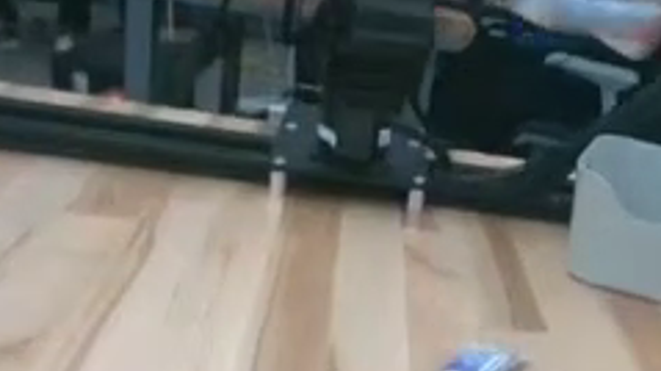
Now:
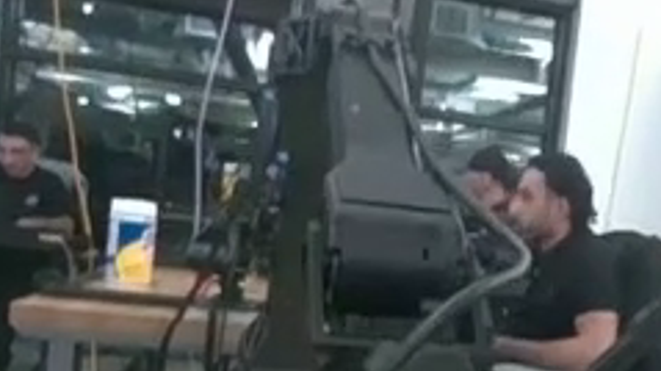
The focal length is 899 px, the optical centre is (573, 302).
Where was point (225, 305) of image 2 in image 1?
out of view
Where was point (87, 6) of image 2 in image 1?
out of view
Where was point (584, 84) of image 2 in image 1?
out of view
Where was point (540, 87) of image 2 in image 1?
out of view
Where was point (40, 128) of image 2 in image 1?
out of view
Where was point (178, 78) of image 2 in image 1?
out of view
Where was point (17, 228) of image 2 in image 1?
out of view
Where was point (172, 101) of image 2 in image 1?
out of view
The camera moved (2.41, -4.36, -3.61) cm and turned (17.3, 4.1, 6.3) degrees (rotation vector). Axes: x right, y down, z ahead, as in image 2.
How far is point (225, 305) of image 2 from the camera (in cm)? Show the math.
Same point in image 1: out of view, so can't triangulate
Estimated depth: about 198.1 cm
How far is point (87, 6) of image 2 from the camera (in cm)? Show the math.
Same point in image 1: out of view, so can't triangulate
Estimated depth: about 398.2 cm
